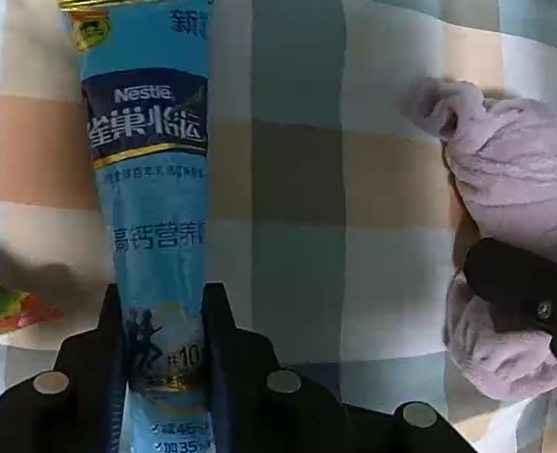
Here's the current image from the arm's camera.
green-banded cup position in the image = Not visible.
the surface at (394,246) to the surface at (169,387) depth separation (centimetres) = 4.3
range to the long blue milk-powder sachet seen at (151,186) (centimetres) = 10.3
